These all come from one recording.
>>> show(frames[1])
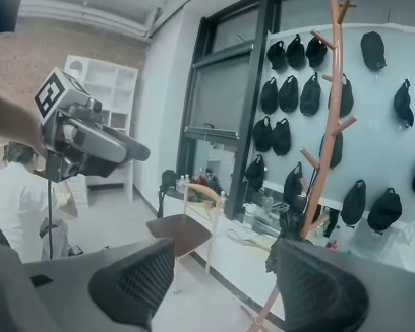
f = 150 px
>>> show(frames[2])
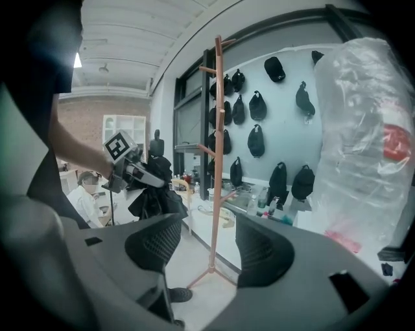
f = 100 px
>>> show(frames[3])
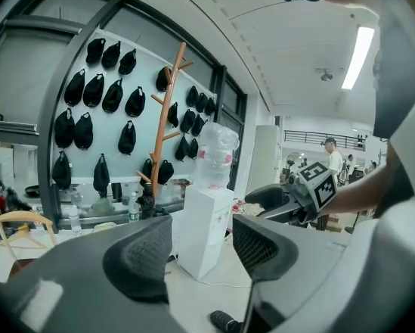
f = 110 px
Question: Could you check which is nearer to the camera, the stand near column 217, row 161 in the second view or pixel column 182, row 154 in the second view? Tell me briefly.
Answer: The stand near column 217, row 161 in the second view is closest.

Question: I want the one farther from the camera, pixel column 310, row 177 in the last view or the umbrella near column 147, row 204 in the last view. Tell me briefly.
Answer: That would be the umbrella near column 147, row 204 in the last view.

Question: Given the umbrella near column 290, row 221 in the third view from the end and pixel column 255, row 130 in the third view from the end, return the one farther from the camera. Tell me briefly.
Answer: I think pixel column 255, row 130 in the third view from the end.

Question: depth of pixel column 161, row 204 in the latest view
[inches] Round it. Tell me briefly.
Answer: Somewhere near 52 inches.

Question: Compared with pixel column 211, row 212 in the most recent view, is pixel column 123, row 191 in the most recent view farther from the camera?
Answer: Yes

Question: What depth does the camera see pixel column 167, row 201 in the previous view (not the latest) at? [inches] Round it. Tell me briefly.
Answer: Roughly 9 inches.

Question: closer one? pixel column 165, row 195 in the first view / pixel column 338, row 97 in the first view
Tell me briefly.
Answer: Pixel column 338, row 97 in the first view is in front.

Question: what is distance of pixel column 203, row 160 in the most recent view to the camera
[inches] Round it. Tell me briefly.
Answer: Somewhere near 32 inches.

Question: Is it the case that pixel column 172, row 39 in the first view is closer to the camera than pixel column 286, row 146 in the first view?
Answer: No

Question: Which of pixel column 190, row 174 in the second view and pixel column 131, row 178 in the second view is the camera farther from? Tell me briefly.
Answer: Pixel column 190, row 174 in the second view lies farther out.

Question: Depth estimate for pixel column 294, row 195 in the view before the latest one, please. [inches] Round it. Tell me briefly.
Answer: I'd estimate 23 inches.

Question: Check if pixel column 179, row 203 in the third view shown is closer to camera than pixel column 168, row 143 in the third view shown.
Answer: No

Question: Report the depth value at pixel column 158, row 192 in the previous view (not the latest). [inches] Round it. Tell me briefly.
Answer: Its depth is about 10 inches.

